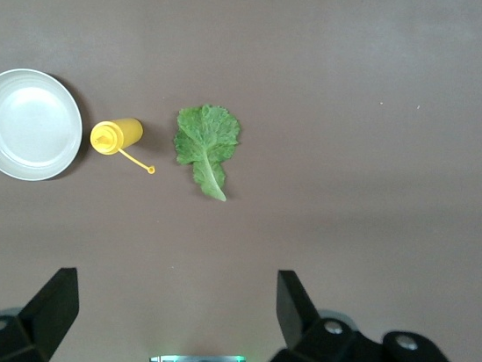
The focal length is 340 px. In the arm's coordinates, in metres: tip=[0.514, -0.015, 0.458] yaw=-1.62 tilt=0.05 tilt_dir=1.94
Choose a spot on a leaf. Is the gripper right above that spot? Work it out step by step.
Leaf: pixel (205, 141)
Spot straight below the gripper: (206, 154)
Error right in the image ≈ -0.001 m
Error up in the image ≈ 0.022 m
Image right, in the arm's axes = (cos(yaw), sin(yaw)) = (cos(-1.62), sin(-1.62)) = (-0.049, -0.999)
Image up, in the arm's axes = (-sin(yaw), cos(yaw)) = (0.999, -0.049)
Move = error right · image right + error up · image up = -0.001 · (-0.049, -0.999) + 0.022 · (0.999, -0.049) = (0.022, 0.000) m
Goal = tip + move = (0.514, -0.015) + (0.022, 0.000) = (0.536, -0.015) m
Distance to move = √(0.022² + 0.000²) = 0.022 m
Lined up (within 0.02 m)? 0.022 ≥ 0.02, so no
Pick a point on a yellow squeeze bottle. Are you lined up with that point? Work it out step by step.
Yellow squeeze bottle: pixel (111, 135)
Spot straight below the gripper: (206, 154)
Error right in the image ≈ -0.127 m
Error up in the image ≈ 0.045 m
Image right, in the arm's axes = (cos(yaw), sin(yaw)) = (cos(-1.62), sin(-1.62)) = (-0.049, -0.999)
Image up, in the arm's axes = (-sin(yaw), cos(yaw)) = (0.999, -0.049)
Move = error right · image right + error up · image up = -0.127 · (-0.049, -0.999) + 0.045 · (0.999, -0.049) = (0.051, 0.125) m
Goal = tip + move = (0.514, -0.015) + (0.051, 0.125) = (0.565, 0.110) m
Distance to move = √(0.051² + 0.125²) = 0.135 m
Lined up (within 0.02 m)? 0.135 ≥ 0.02, so no
